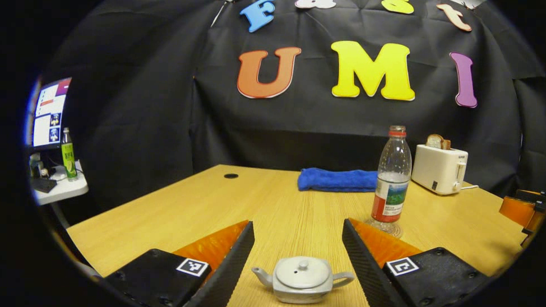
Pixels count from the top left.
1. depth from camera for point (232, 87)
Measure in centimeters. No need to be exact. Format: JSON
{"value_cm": 84}
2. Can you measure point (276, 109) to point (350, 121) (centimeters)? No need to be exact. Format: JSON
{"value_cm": 32}
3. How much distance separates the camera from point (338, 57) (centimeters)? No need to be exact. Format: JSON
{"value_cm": 63}
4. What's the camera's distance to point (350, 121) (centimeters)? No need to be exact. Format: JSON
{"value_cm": 64}
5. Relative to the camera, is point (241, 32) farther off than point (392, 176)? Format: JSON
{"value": true}
